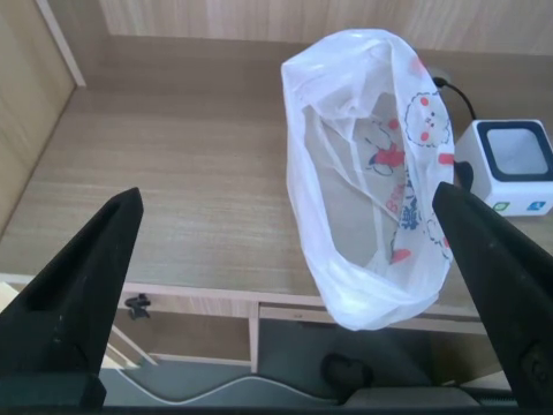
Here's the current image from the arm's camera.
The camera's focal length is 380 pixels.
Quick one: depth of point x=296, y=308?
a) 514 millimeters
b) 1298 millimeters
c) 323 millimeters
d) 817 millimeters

a)

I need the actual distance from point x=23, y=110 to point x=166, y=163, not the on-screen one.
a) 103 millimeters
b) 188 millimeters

b)

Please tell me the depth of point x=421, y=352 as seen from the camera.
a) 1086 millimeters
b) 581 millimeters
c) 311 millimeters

a)

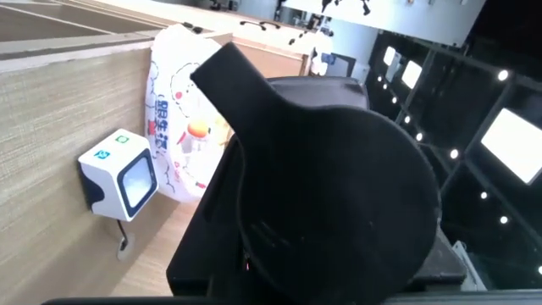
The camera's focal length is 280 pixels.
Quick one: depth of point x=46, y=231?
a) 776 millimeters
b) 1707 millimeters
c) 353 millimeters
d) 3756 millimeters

c)

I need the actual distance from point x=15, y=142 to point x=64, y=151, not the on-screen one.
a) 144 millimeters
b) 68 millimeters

b)

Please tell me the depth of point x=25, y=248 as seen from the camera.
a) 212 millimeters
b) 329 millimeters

b)

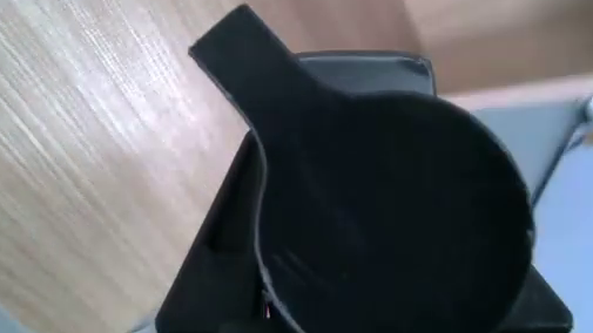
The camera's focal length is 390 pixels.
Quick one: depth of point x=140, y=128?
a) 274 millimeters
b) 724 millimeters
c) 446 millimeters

a)

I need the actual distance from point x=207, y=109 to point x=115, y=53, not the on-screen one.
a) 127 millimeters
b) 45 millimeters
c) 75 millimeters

c)

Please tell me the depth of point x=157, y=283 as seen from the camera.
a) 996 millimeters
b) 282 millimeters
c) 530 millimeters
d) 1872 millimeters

b)

